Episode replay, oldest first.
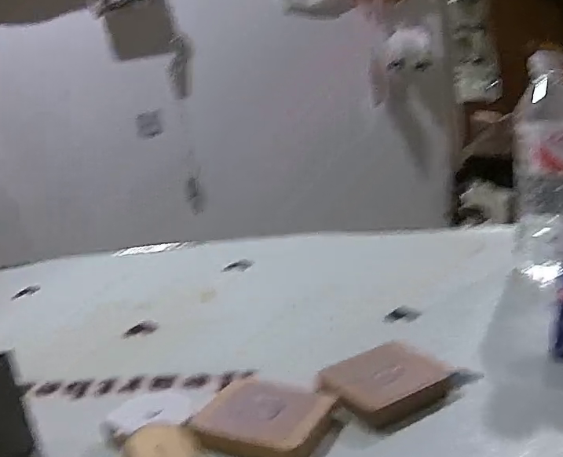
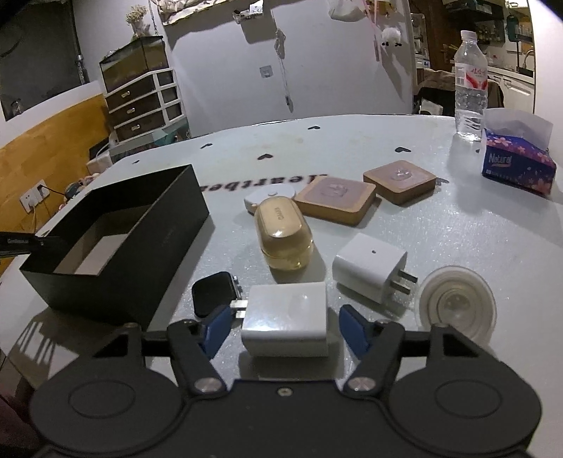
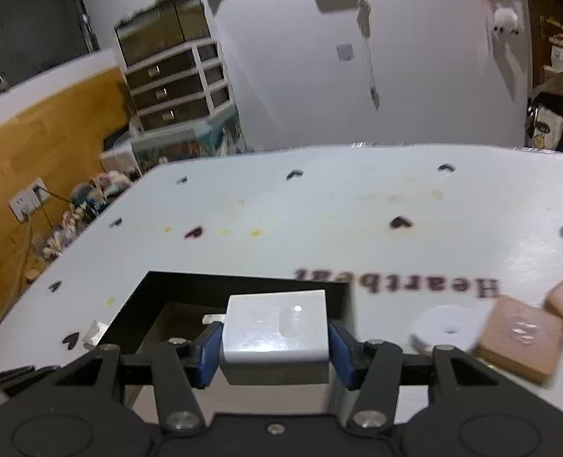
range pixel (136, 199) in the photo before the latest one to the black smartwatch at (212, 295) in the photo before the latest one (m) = 0.22
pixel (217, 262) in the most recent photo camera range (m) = 0.40
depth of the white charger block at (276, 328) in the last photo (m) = 0.12
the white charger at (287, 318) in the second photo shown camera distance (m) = 0.15
